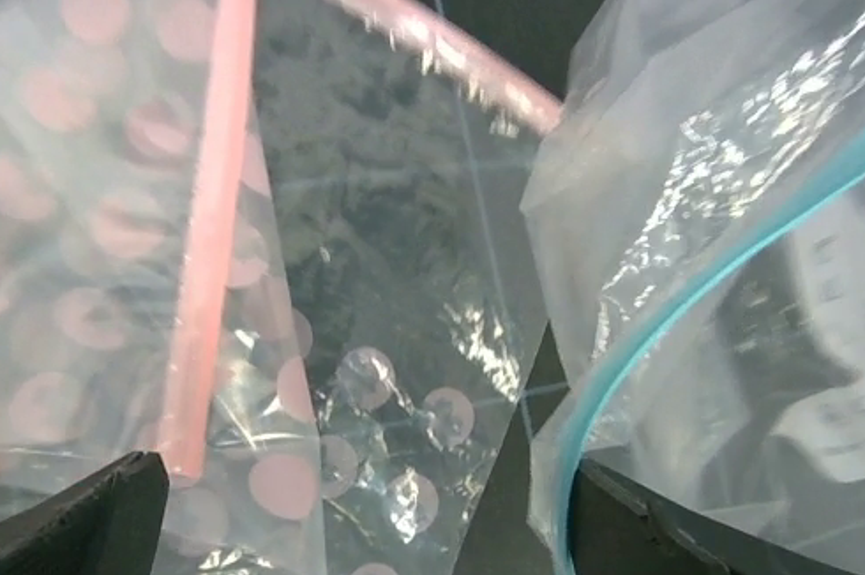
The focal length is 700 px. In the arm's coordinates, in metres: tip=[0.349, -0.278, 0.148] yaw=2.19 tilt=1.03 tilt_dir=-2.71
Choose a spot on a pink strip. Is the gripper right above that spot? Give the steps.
Pink strip: pixel (182, 441)
Spot straight below the gripper: (277, 477)
Gap right in the picture ≈ -0.033 m
Gap up in the picture ≈ 0.012 m
Picture right, in the arm's axes = (cos(yaw), sin(yaw)) = (cos(2.19), sin(2.19)) = (-0.580, 0.814)
Picture up, in the arm's axes = (-sin(yaw), cos(yaw)) = (-0.814, -0.580)
Move = gap right · picture right + gap up · picture up = -0.033 · (-0.580, 0.814) + 0.012 · (-0.814, -0.580) = (0.009, -0.034) m
Target = tip + move = (0.349, -0.278) + (0.009, -0.034) = (0.358, -0.312) m
Distance to move = √(0.009² + (-0.034)²) = 0.035 m
Lined up (within 0.02 m)? 0.035 ≥ 0.02, so no
